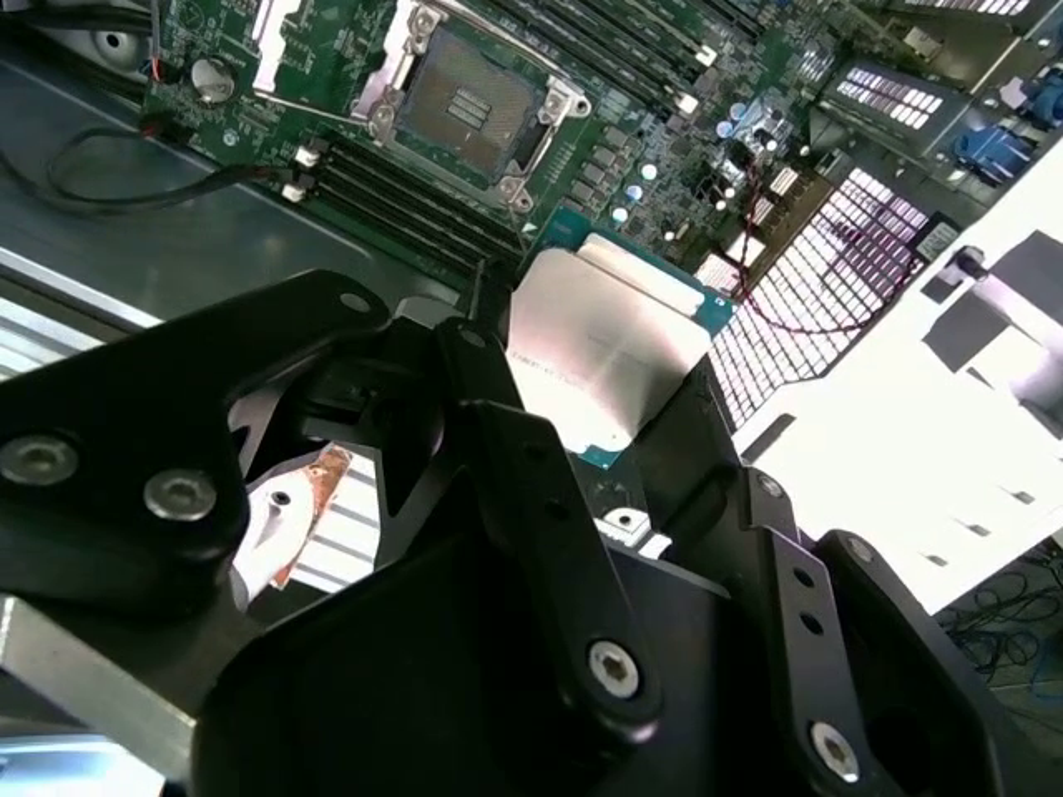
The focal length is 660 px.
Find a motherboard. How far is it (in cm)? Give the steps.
Pixel: (434, 128)
Edges: (190, 145), (803, 145)
Size in pixels = 803 − 190 = 613 px
Actual size ≈ 30.9 cm
Depth = focal length × actual size ÷ size in pixels = 660 × 30.9 ÷ 613 = 33.3 cm
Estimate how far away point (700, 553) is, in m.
0.118
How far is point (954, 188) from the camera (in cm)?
22.7
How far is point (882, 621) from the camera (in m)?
0.102
